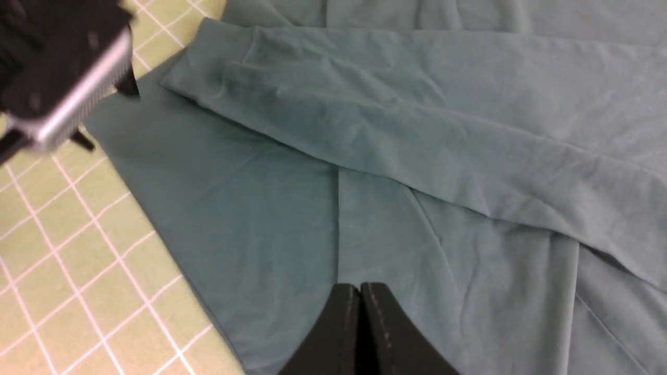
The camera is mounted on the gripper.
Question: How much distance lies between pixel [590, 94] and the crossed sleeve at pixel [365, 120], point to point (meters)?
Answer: Just about 0.177 m.

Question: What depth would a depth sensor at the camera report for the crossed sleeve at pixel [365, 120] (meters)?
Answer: 0.407 m from the camera.

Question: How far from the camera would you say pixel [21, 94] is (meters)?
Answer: It's 0.197 m away.

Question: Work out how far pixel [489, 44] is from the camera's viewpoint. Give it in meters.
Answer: 0.399 m, roughly.

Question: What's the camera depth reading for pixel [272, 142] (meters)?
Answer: Its depth is about 0.423 m.

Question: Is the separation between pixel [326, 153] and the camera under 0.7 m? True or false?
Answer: True

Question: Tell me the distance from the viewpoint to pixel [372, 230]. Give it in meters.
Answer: The depth is 0.357 m.

